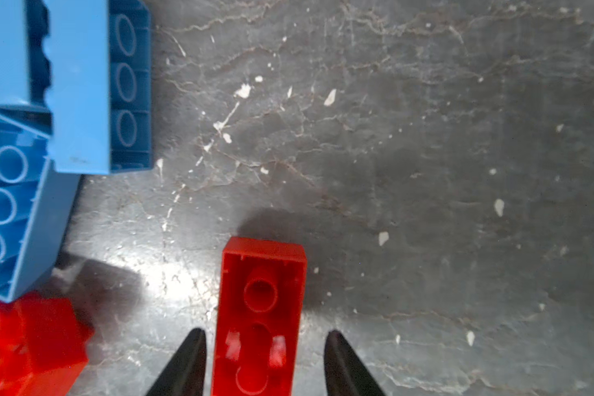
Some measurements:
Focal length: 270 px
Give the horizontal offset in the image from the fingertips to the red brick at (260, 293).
0.2 cm left
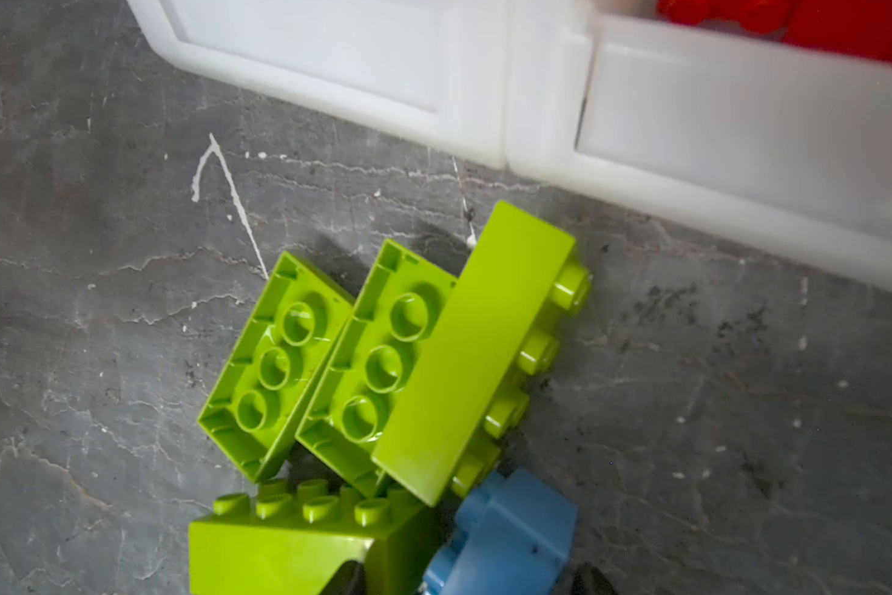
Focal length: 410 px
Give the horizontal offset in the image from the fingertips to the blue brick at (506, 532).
0.8 cm right
